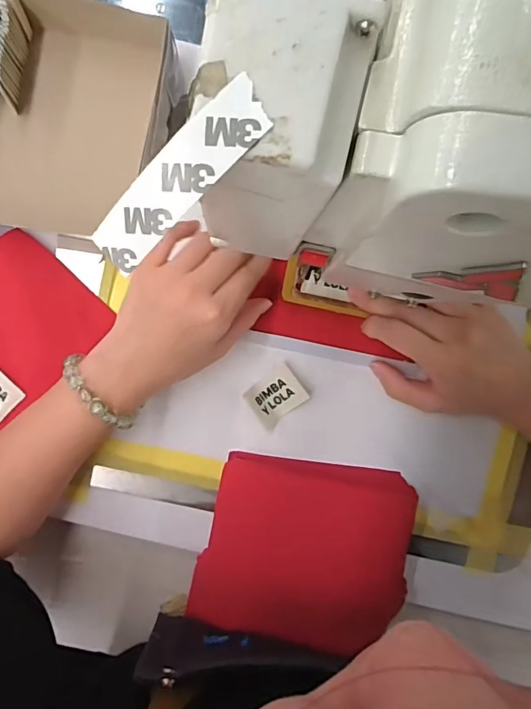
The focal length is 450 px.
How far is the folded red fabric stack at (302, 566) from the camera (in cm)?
35.9
